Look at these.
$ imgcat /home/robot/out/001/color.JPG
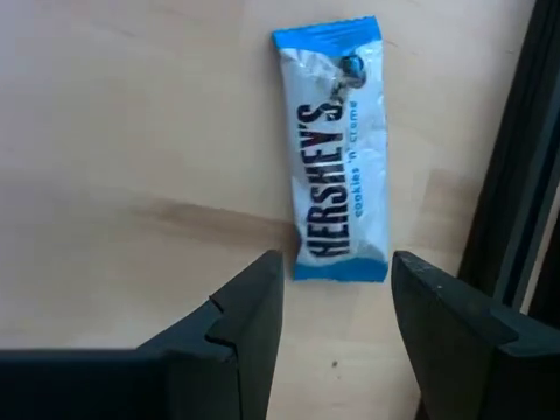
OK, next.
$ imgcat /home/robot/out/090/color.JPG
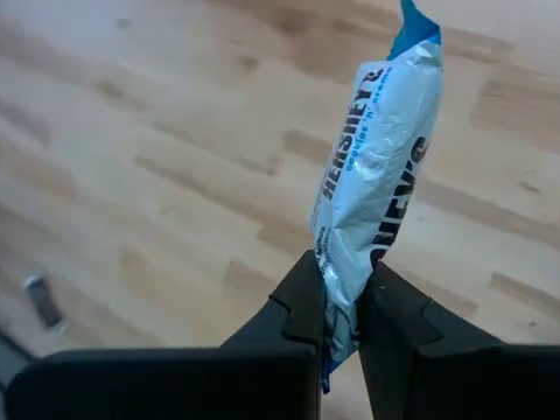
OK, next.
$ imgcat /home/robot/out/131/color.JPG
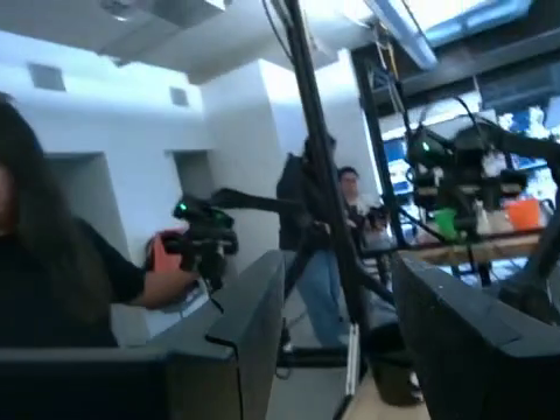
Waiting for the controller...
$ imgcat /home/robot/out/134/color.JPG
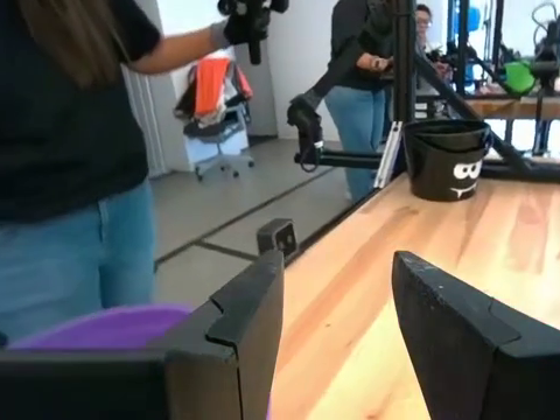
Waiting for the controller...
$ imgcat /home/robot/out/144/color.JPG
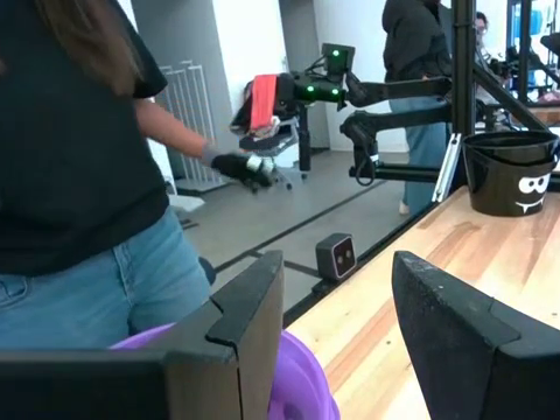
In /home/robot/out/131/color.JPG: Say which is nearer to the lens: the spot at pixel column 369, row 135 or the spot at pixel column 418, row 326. The spot at pixel column 418, row 326 sits closer.
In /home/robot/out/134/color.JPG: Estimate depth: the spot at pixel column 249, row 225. I'd estimate 289.7 cm.
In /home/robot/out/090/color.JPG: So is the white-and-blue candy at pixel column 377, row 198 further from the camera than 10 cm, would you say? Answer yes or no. No
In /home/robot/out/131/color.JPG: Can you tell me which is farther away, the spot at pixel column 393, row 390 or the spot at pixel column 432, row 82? The spot at pixel column 432, row 82 is deeper.
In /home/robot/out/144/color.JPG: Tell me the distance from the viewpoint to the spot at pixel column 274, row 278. Estimated at 8.8 cm.
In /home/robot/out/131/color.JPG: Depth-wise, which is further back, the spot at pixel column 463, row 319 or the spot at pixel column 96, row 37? The spot at pixel column 96, row 37 is further.
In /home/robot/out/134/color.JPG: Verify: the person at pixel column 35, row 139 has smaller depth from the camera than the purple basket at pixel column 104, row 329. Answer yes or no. No
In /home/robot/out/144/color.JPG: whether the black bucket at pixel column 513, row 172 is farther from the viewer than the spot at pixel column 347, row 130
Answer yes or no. No
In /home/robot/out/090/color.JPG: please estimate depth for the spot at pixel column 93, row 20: About 39.0 cm.
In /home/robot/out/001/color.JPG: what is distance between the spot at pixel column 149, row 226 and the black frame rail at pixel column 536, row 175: roughly 14.5 cm
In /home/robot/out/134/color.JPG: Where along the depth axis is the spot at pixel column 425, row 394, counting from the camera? 8.3 cm.
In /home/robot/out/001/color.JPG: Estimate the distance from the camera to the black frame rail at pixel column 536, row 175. I'd say 14.2 cm.
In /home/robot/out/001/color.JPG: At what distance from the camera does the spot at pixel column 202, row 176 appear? It's about 12.5 cm away.
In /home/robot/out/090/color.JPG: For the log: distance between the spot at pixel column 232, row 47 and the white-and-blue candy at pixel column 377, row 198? About 28.2 cm.
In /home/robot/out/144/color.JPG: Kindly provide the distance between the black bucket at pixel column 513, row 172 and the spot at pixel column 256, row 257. roughly 225.1 cm
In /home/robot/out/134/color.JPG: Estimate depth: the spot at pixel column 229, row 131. The camera is 435.4 cm from the spot at pixel column 229, row 131.
